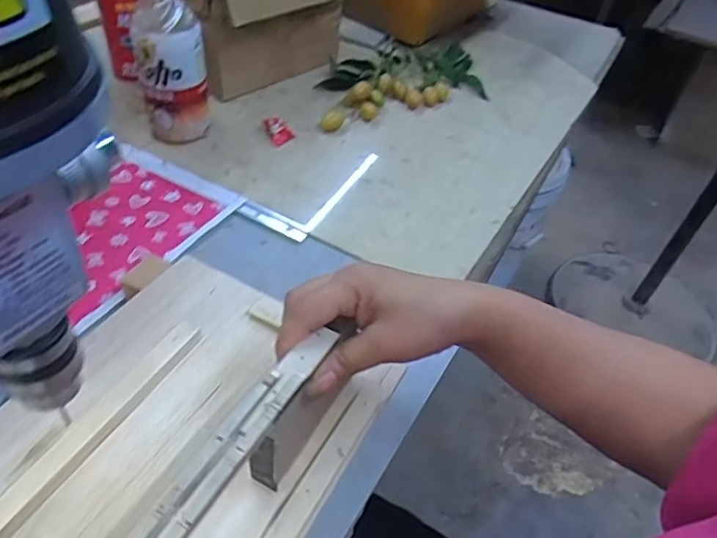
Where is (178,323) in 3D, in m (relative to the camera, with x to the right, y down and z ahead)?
(-0.135, 0.041, 0.428)

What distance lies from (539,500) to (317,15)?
0.961m

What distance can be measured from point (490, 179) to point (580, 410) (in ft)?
1.219

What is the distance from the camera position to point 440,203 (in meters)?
0.626

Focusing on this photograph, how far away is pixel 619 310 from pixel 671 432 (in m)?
1.254

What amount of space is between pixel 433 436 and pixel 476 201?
0.663 m

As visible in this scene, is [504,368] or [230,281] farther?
[230,281]

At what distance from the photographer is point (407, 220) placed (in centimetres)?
59.0

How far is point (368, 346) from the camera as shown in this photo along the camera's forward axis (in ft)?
1.059

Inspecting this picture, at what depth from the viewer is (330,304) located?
0.320m

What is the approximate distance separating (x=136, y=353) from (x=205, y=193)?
234 mm

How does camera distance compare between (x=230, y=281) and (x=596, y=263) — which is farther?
(x=596, y=263)

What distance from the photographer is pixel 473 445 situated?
1.146 meters

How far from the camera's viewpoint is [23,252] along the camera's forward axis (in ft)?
0.599

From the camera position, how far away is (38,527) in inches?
12.80

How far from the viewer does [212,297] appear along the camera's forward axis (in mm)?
454

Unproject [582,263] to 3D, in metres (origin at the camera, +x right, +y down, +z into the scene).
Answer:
(0.619, -0.015, 1.584)

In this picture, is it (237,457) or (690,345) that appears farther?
(690,345)

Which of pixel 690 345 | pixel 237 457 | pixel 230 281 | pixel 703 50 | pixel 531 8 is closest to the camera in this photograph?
pixel 237 457

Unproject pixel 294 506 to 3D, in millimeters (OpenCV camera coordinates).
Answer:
(-37, 138, 333)

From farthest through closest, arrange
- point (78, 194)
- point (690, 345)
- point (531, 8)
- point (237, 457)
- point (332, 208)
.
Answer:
1. point (690, 345)
2. point (531, 8)
3. point (332, 208)
4. point (237, 457)
5. point (78, 194)

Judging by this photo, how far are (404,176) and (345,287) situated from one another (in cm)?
34.6

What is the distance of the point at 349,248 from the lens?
1.833 ft
